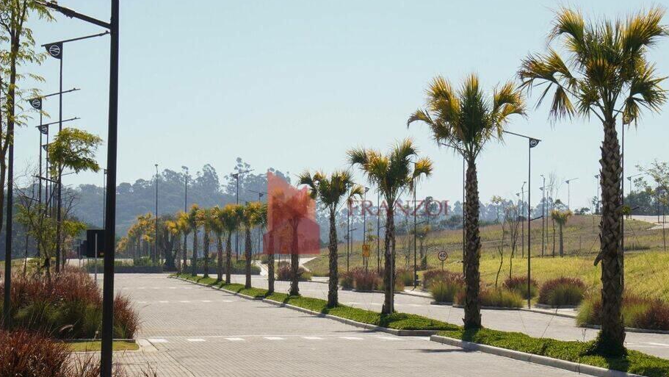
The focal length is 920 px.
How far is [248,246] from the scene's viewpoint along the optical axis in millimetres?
64894

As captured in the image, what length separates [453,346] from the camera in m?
24.7

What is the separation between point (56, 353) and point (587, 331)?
2321 cm

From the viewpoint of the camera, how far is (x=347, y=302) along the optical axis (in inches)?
1958

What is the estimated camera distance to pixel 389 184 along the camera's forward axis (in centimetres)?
3669

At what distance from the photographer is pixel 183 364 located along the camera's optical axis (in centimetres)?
1951

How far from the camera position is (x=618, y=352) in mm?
19425

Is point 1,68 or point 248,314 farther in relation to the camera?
point 248,314

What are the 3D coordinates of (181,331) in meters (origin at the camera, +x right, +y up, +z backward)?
(-4.77, -4.45, -28.45)

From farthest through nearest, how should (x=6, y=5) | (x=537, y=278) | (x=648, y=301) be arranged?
1. (x=537, y=278)
2. (x=648, y=301)
3. (x=6, y=5)

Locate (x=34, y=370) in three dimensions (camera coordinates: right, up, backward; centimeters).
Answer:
(-381, -231, -1168)

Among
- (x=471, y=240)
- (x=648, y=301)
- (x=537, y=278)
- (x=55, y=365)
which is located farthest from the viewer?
(x=537, y=278)

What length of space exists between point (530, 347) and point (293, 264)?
31705mm

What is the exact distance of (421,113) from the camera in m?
29.6

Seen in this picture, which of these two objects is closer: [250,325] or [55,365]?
[55,365]

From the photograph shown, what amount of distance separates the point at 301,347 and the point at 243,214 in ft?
173

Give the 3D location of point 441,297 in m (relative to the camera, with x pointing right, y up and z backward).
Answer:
(6.09, -6.21, -51.69)

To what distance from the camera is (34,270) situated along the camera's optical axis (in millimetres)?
38993

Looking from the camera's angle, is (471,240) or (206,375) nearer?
(206,375)

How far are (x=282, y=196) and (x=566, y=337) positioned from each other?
31.1 metres

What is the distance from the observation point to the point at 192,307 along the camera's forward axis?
42.5 metres

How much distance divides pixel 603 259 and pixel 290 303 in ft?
88.6

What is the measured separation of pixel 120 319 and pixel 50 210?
20943mm
